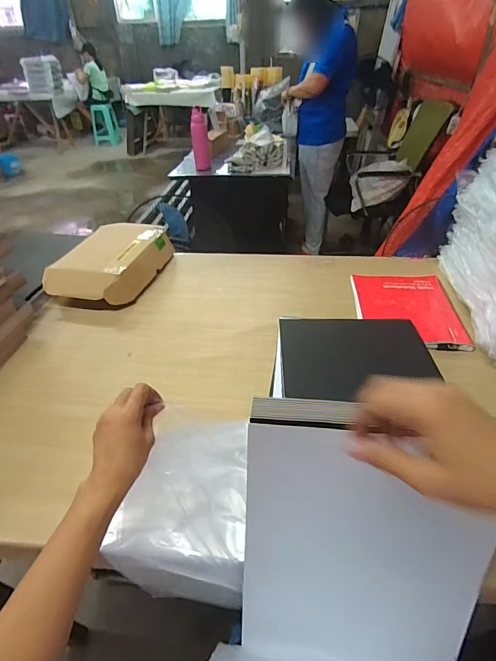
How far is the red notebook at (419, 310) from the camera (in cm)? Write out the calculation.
Edges: (350, 276), (472, 349)
True size ~ 33.1 cm
Size in pixels = sqrt((472 - 350)**2 + (349 - 276)**2) = 142 px
Focal length ~ 370 px
Distance = focal length * true size / size in pixels = 370 * 33.1 / 142 = 86.2 cm
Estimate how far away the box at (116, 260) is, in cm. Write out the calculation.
Edges: (67, 299), (162, 227)
True size ~ 32.5 cm
Size in pixels = sqrt((162 - 67)**2 + (299 - 227)**2) = 119 px
Distance = focal length * true size / size in pixels = 370 * 32.5 / 119 = 101.1 cm
